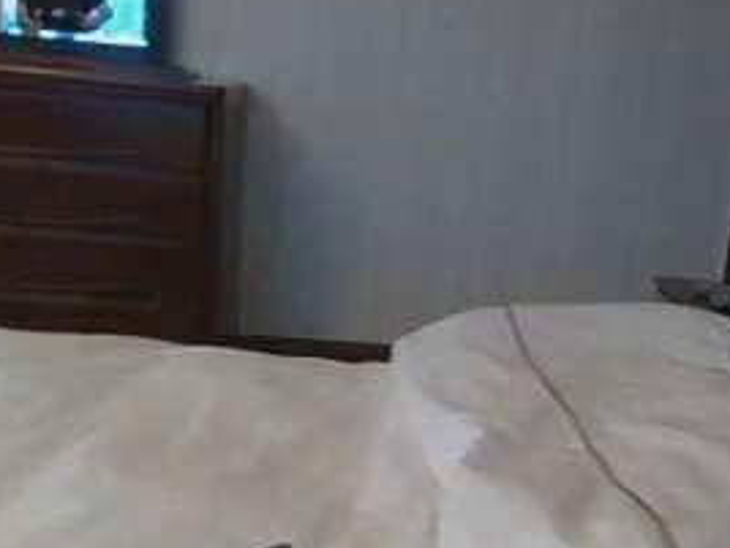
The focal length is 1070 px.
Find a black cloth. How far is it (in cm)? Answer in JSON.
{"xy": [58, 1], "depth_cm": 306.0}
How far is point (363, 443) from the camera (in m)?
1.135
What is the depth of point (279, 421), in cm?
115.7
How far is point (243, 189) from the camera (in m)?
3.274
